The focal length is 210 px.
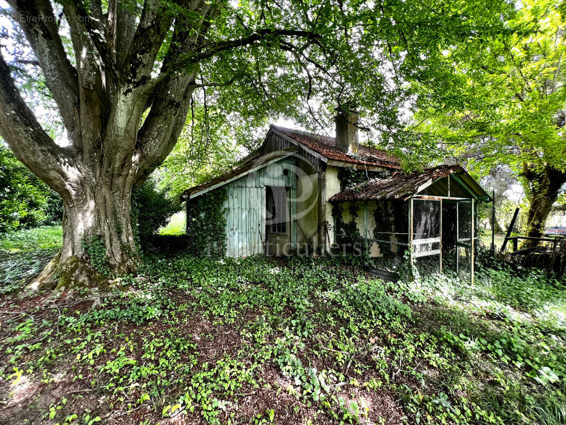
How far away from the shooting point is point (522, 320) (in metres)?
4.22

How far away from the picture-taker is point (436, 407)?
96.3 inches

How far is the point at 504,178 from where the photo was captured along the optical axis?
740 inches

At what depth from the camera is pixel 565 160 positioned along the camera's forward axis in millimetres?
7148

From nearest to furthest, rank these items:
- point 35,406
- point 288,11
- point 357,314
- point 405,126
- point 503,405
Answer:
point 35,406 → point 503,405 → point 357,314 → point 288,11 → point 405,126

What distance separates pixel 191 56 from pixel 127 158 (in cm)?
252

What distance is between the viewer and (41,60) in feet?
13.0

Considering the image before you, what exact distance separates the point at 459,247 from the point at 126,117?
1004 cm

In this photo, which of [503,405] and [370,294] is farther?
[370,294]

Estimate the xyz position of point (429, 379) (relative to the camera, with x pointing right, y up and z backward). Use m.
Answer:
(1.95, -2.22, -2.82)

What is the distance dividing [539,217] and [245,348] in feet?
41.3

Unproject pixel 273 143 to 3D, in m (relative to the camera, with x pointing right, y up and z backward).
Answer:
(-0.49, 3.44, -10.53)

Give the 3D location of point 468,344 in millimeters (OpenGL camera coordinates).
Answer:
(2950, -2097, -3373)

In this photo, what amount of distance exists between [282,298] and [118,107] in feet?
16.5

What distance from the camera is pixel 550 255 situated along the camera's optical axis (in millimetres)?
7074

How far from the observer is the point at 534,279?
21.8 feet

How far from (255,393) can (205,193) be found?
547cm

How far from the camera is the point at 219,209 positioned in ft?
22.6

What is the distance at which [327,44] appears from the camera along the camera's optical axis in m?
4.80

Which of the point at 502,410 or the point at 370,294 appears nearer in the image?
the point at 502,410

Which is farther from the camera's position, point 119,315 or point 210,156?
point 210,156

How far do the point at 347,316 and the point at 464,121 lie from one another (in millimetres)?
10156

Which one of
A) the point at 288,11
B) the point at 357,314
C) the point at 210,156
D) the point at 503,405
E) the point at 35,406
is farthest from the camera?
the point at 210,156
